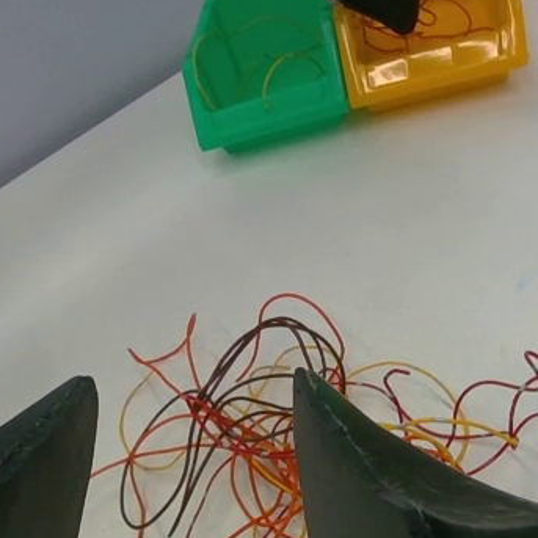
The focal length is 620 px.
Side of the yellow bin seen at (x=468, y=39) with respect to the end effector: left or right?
Right
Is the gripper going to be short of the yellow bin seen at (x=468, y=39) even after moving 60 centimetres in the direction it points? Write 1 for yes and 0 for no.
0
